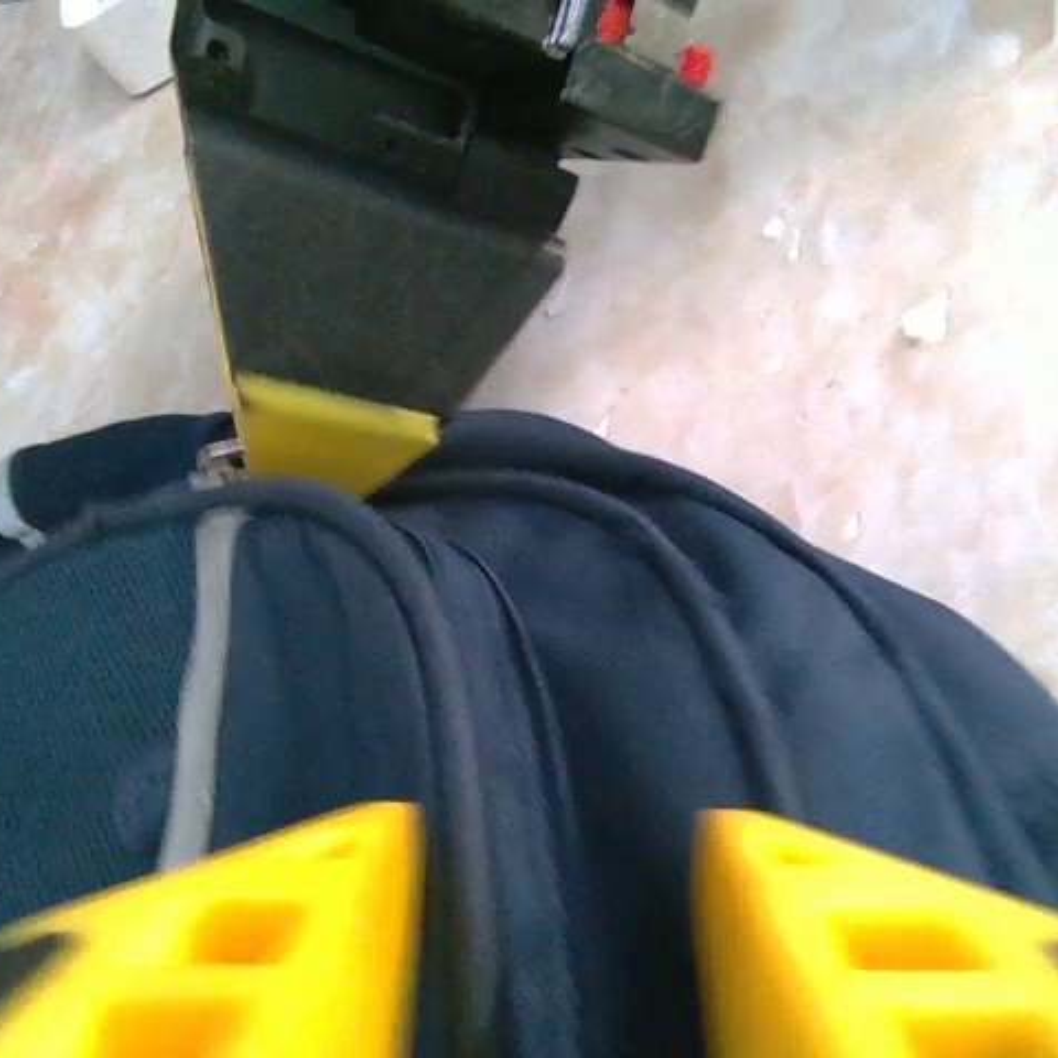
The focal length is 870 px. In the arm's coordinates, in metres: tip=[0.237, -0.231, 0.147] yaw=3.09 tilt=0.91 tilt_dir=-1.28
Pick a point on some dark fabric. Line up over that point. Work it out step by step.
Dark fabric: pixel (567, 728)
Where the gripper would land: (647, 860)
Error right in the image ~ -0.012 m
Error up in the image ~ 0.019 m
Image right, in the arm's axes = (cos(yaw), sin(yaw)) = (cos(3.09), sin(3.09)) = (-0.999, 0.052)
Image up, in the arm's axes = (-sin(yaw), cos(yaw)) = (-0.052, -0.999)
Move = error right * image right + error up * image up = -0.012 * (-0.999, 0.052) + 0.019 * (-0.052, -0.999) = (0.011, -0.020) m
Goal = tip + move = (0.237, -0.231) + (0.011, -0.020) = (0.248, -0.251) m
Distance to move = sqrt(0.011**2 + (-0.020)**2) = 0.023 m
Lined up already (within 0.02 m)? 0.023 >= 0.02, so no
